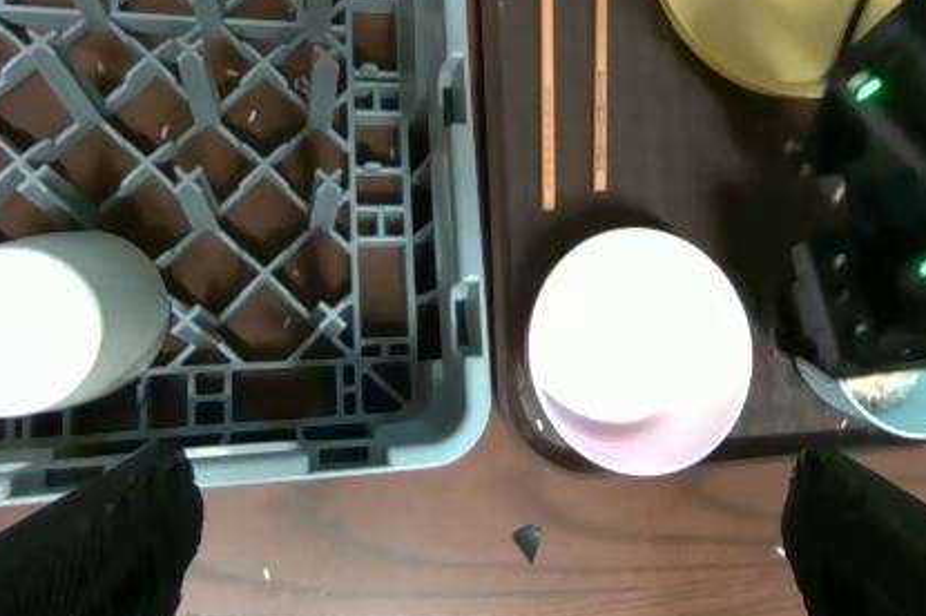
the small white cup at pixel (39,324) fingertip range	0.20 metres
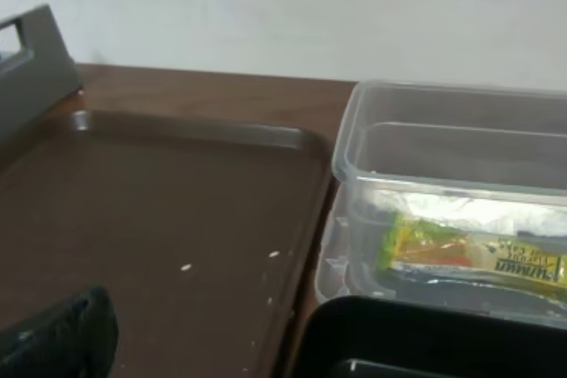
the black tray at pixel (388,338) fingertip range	0.19 metres
